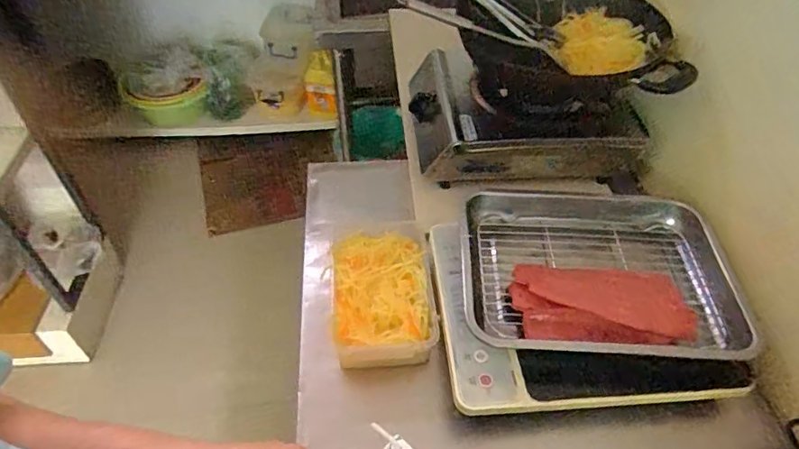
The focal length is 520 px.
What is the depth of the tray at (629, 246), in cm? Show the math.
Edges: (462, 265), (736, 280)
Physical size ≈ 36.9 cm
Size in pixels = √((736 - 462)² + (280 - 265)²) = 274 px
Depth = focal length · physical size / size in pixels = 520 · 36.9 / 274 = 70.0 cm
